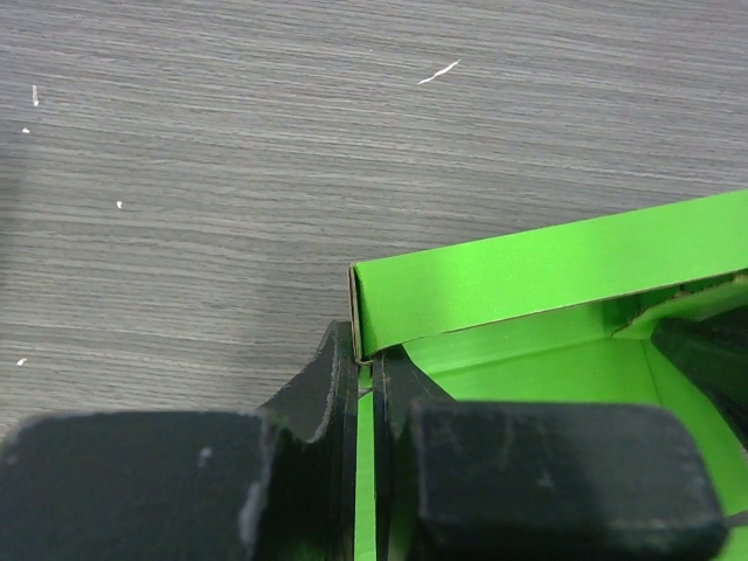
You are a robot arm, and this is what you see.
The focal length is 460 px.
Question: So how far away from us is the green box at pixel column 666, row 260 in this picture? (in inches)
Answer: 4.3 inches

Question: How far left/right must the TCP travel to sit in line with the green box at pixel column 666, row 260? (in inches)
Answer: right by 2.9 inches

